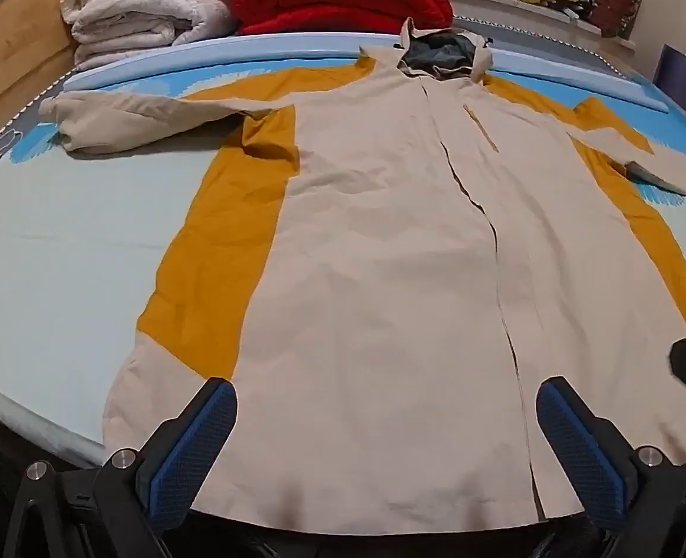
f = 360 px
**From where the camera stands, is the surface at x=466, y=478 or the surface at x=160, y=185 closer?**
surface at x=466, y=478

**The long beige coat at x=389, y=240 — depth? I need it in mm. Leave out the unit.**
322

